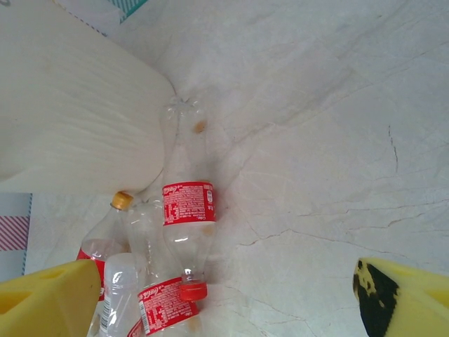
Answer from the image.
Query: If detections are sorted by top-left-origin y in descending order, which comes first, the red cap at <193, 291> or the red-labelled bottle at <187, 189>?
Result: The red cap.
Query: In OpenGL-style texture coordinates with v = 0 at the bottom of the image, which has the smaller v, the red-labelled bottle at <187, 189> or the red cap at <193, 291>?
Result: The red cap.
